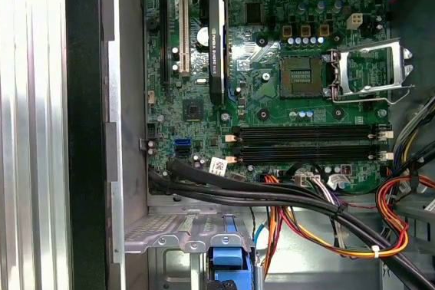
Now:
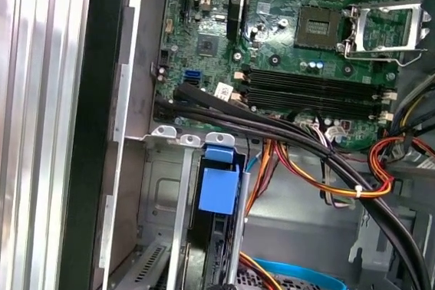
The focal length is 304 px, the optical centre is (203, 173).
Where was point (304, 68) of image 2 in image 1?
[295, 118]
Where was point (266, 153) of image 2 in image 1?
[272, 220]
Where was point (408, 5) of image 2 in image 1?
[386, 44]
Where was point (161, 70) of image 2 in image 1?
[150, 144]
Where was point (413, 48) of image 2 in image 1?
[400, 86]
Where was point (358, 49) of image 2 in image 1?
[345, 92]
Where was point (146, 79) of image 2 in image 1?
[137, 156]
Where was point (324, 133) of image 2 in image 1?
[326, 182]
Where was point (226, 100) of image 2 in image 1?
[222, 174]
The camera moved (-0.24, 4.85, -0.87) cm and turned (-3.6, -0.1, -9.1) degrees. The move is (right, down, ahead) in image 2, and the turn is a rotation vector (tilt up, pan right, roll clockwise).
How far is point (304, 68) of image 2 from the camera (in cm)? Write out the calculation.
Same point in image 1: (295, 118)
Lens distortion: small
Corrected for the turn = (295, 118) rotated by (3.6, 0.1, 9.1) degrees = (306, 114)
Disparity in y = 114 − 68 = 46 px
Pixels from centre = 114 − 173 = -59 px
Depth = (focal length × move down − pixels from centre × move ahead) ÷ disparity = (304 × 4.85 − (-59) × (-0.87)) ÷ 46 = (1474.4 − 51.33) ÷ 46 = 1423.07 ÷ 46 = 30.9 cm
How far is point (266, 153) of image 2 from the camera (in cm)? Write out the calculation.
Same point in image 1: (272, 220)
Lens distortion: small
Corrected for the turn = (272, 220) rotated by (3.6, 0.1, 9.1) degrees = (265, 211)
Disparity in y = 211 − 153 = 58 px
Pixels from centre = 211 − 173 = 38 px
Depth = (focal length × move down − pixels from centre × move ahead) ÷ disparity = (304 × 4.85 − 38 × (-0.87)) ÷ 58 = (1474.4 − (-33.06)) ÷ 58 = 1507.46 ÷ 58 = 26.0 cm
